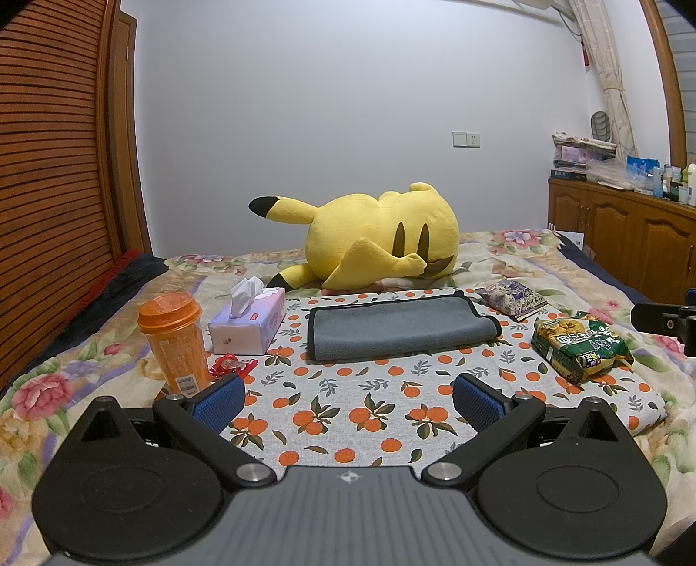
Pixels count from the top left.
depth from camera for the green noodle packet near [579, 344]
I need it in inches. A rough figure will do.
About 15 inches
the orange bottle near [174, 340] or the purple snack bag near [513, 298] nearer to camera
The orange bottle
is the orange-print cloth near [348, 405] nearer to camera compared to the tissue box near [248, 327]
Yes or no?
Yes
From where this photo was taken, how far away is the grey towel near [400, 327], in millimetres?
About 530 millimetres
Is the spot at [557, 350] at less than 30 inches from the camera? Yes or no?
Yes
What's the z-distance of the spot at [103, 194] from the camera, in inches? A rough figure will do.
About 28 inches
